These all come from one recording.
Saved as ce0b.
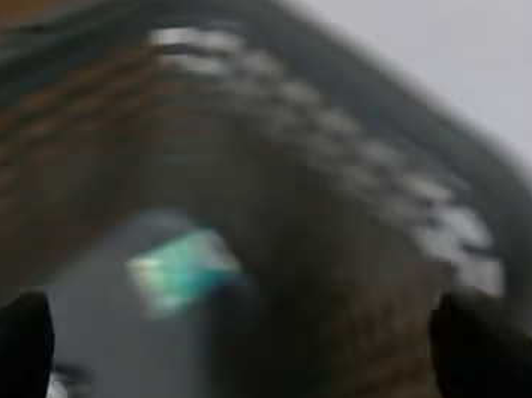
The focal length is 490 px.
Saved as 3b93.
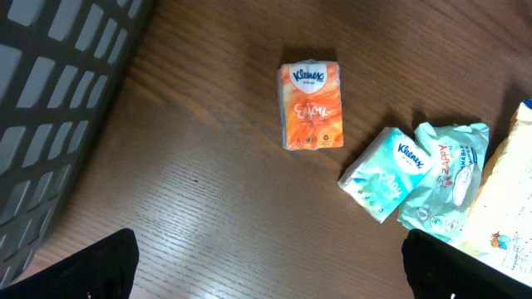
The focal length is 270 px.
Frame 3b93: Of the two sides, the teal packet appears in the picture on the right.
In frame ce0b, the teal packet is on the left.
